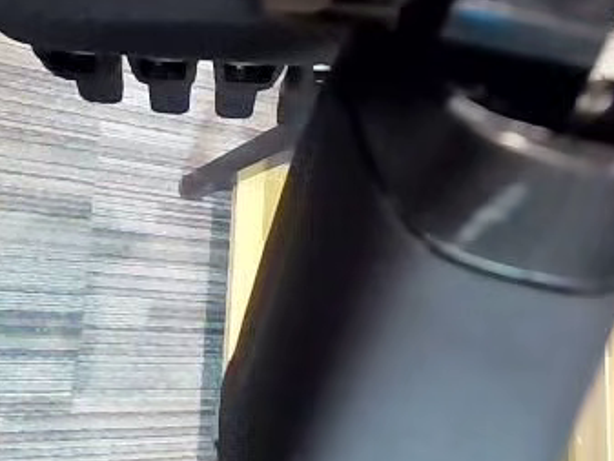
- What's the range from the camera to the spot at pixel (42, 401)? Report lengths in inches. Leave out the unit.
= 19.9
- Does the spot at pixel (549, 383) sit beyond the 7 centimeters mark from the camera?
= Nope.
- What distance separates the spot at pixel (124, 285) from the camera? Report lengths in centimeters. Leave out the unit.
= 54.9
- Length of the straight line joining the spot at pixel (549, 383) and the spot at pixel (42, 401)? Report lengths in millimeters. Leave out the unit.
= 557
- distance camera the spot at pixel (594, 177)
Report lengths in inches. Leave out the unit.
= 1.7
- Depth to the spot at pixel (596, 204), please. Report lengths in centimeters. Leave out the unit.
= 4.3
